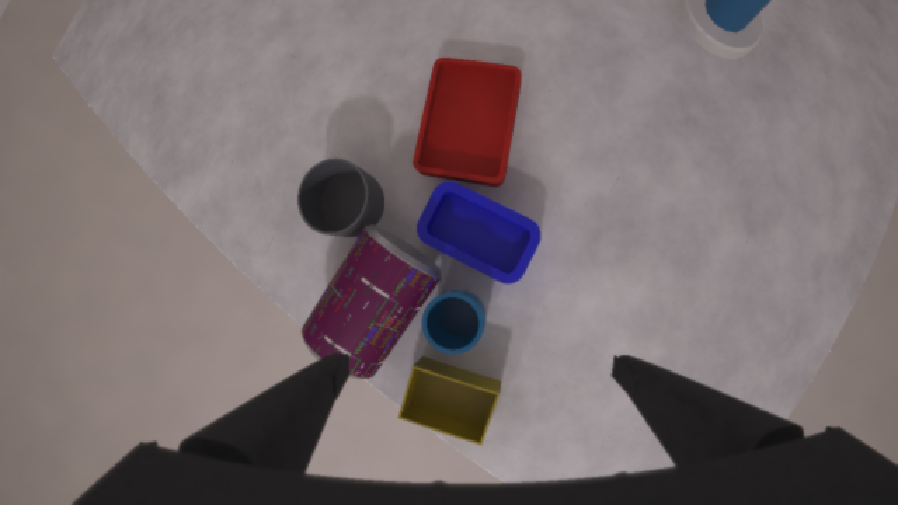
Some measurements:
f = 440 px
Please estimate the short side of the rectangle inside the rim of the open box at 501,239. 40 mm
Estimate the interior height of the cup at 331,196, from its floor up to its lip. 41 mm
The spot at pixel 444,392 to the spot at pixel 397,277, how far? 129 mm
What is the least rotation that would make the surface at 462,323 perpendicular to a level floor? 90°
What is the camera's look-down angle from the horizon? 81°
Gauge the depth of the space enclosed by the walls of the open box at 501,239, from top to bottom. 19 mm
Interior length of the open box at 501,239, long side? 80 mm
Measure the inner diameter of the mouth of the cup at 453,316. 41 mm
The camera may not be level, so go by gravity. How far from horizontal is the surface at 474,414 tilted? 0°
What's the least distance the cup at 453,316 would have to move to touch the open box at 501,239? 19 mm
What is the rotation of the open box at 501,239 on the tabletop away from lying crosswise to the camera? 27°
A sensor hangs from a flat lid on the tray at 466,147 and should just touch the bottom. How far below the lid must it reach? 14 mm
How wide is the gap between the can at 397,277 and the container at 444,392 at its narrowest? 22 mm
